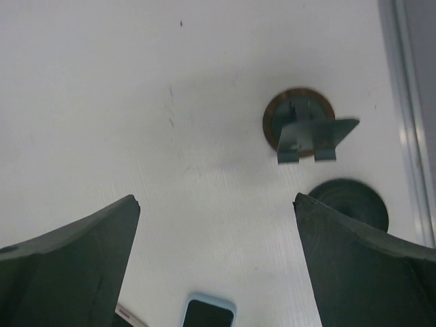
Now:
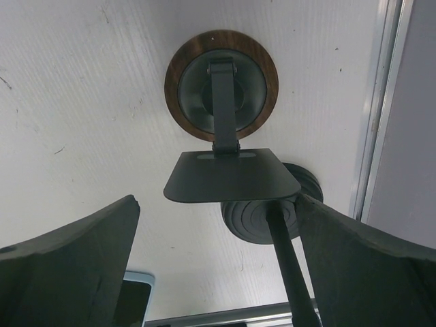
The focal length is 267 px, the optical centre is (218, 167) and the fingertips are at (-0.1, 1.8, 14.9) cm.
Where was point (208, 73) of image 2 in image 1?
[292, 106]
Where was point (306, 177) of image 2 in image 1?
[367, 191]
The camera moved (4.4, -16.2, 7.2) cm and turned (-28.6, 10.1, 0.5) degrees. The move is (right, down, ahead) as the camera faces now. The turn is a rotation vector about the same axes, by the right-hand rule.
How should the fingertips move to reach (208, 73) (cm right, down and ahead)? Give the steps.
Match in image 1: (292, 106)
Lens distortion: small
With the camera's turn undone = (292, 106) rotated by (28.6, -10.1, -0.5) degrees = (255, -63)
Shift in y = -63 − 73 = -136 px
Pixels from centre = -63 − 167 = -230 px
Depth = (focal length × move down − pixels from centre × move ahead) ÷ shift = (267 × (-16.2) − (-230) × 7.2) ÷ (-136) = (-4325.4 − (-1656)) ÷ (-136) = -2669.4 ÷ (-136) = 19.6 cm
Right of the camera = (x − centre x) × depth ÷ focal length = (208 − 218) × 19.6 ÷ 267 = -0.7 cm
Down from the camera = (y − centre y) × depth ÷ focal length = (73 − 167) × 19.6 ÷ 267 = -6.9 cm
Offset = (right, down, depth) − fingertips = (-0.7, -6.9, 19.6) − (-0.1, 1.8, 14.9) = (-0.6, -8.7, 4.7) cm
Between the fingers? no
